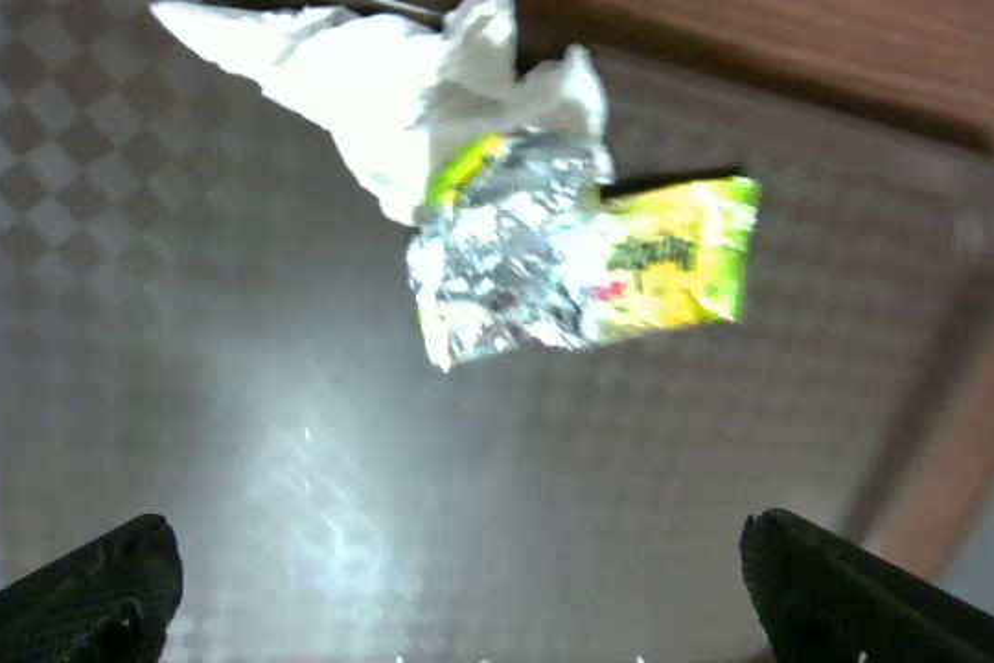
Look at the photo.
Nudge the yellow-green wrapper at pixel 672,249 a little leftward in the picture: are the white paper scrap at pixel 361,74 and the yellow-green wrapper at pixel 672,249 then closer together or further apart? Answer: closer together
Suppose the white paper scrap at pixel 361,74 got nudged directly away from the yellow-green wrapper at pixel 672,249. Would it move to the right or left in the image? Answer: left
